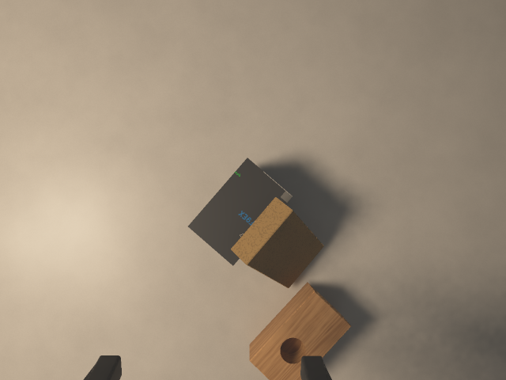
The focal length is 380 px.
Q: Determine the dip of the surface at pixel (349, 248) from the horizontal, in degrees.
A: 0°
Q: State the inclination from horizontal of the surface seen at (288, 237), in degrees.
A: 58°
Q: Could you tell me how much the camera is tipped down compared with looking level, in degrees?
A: 87°
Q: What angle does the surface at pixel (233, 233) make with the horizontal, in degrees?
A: 0°
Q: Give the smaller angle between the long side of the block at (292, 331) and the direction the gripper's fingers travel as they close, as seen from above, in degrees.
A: 47°
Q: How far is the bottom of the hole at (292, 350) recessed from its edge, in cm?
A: 2 cm
